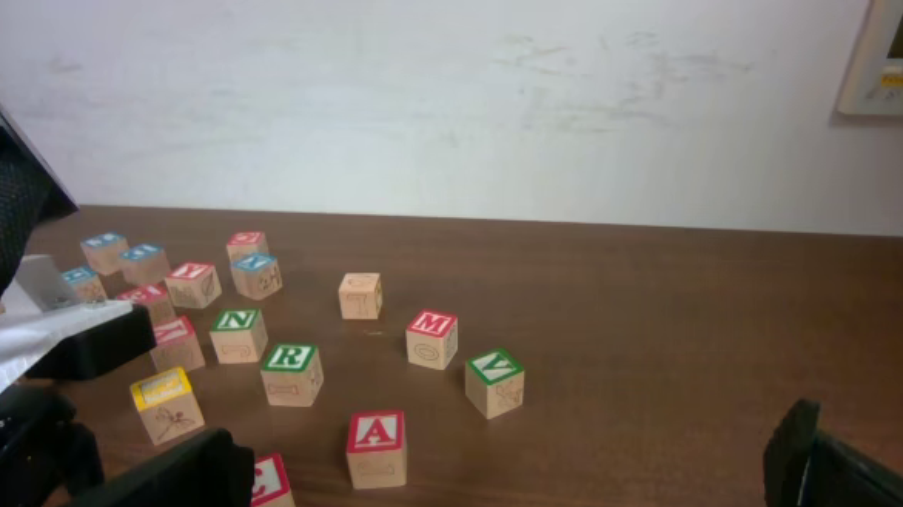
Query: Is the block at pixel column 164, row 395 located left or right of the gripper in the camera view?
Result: left
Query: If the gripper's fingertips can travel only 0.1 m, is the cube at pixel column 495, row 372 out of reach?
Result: yep
